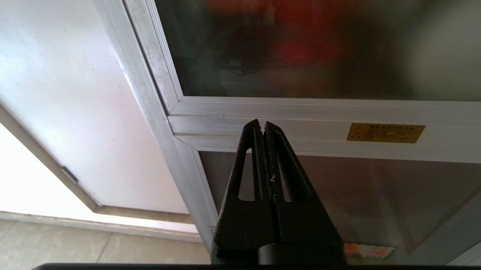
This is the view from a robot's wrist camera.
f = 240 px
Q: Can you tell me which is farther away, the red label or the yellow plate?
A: The red label.
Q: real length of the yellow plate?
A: 88 mm.
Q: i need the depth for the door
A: 260 mm.
